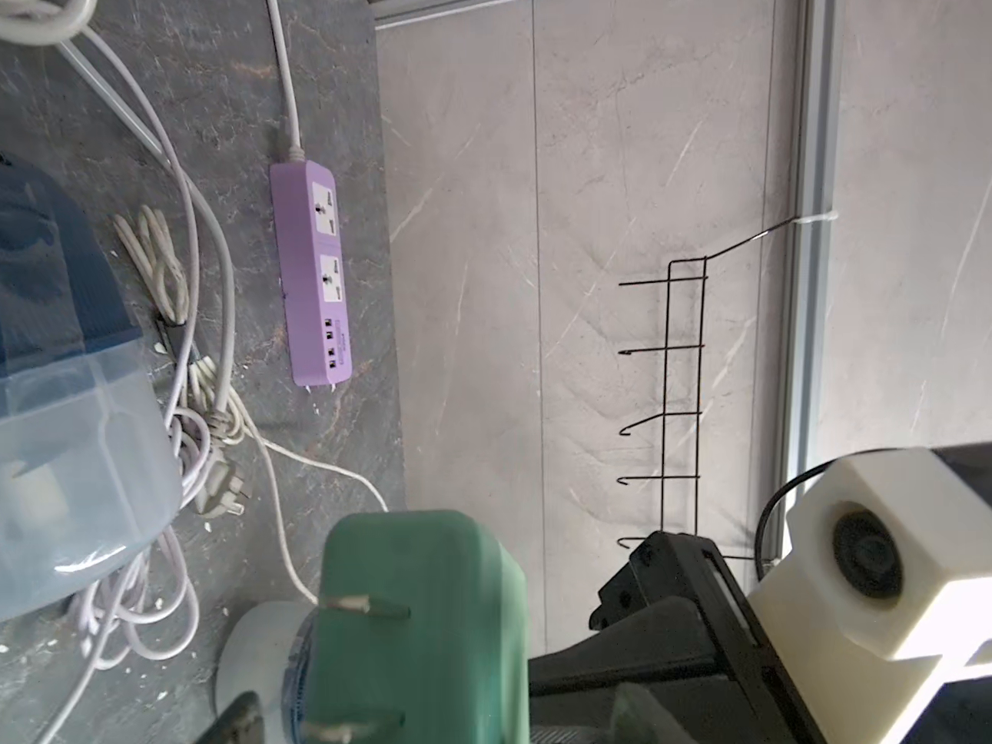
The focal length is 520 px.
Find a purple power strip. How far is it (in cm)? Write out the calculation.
Position in the image: (306, 211)
Endpoints: (281, 276), (343, 269)
Span in pixels = √((343 - 281)² + (276 - 269)²) = 62 px
Actual span ≈ 5.0 cm
Depth = focal length · actual span / span in pixels = 520 · 5.0 / 62 = 41.9 cm
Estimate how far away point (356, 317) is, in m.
0.535
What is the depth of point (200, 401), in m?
0.300
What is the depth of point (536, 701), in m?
0.141
